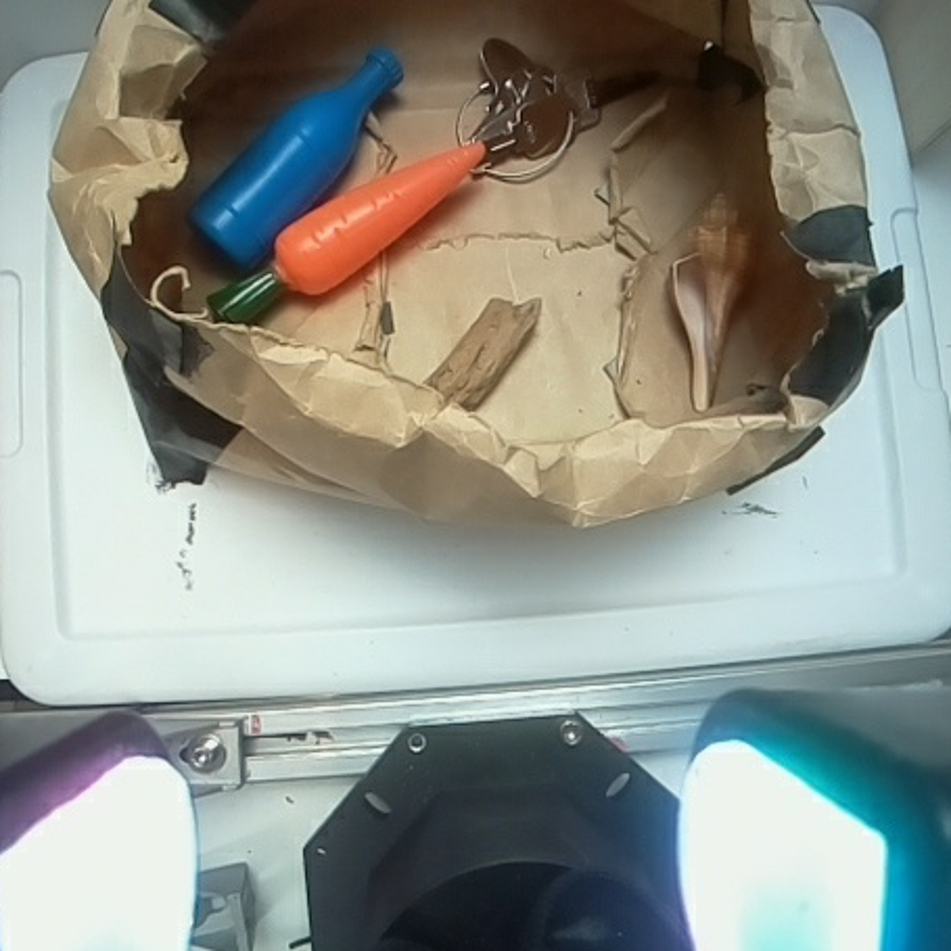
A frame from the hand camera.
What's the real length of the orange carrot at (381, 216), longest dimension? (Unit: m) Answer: About 0.100 m.
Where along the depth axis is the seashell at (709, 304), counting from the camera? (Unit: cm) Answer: About 28.5 cm.
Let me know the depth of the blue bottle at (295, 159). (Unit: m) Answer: About 0.273 m.
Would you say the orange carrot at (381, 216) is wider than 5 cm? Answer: No.
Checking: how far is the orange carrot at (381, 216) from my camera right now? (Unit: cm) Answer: About 27.6 cm.
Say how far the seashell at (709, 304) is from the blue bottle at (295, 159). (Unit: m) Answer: About 0.181 m.
